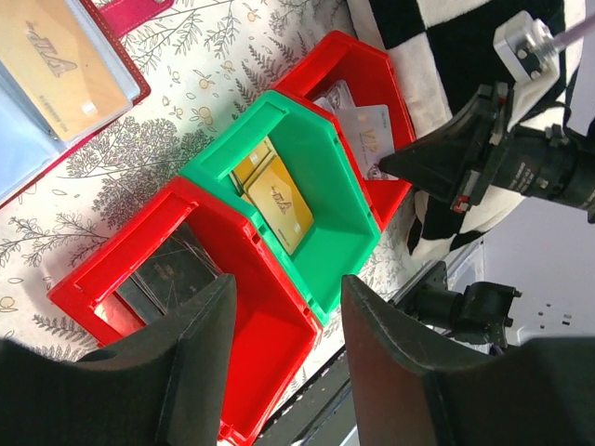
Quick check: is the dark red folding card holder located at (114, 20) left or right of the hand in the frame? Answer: Left.
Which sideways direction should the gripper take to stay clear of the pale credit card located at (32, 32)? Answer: Right.
